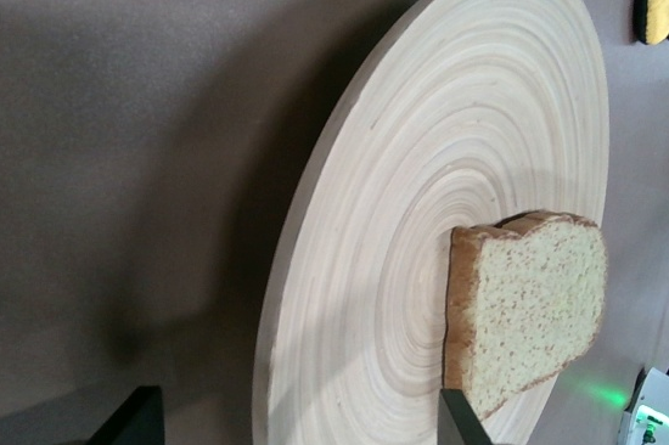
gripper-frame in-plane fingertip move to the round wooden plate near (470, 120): Right 3.0 in / up 4.4 in
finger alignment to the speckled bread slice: Right 4.9 in / up 1.1 in
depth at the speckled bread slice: 10.8 in
